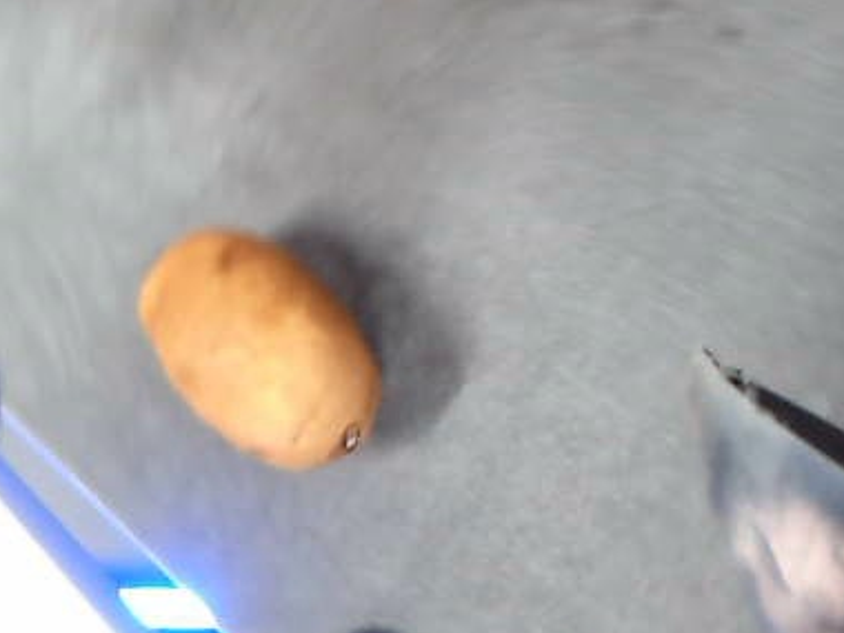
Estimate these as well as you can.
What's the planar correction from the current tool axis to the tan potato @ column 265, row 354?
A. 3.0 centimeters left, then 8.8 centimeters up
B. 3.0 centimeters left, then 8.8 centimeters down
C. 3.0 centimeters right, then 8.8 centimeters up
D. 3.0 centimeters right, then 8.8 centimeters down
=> B
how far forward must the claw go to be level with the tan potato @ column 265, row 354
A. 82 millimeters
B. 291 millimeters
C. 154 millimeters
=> C
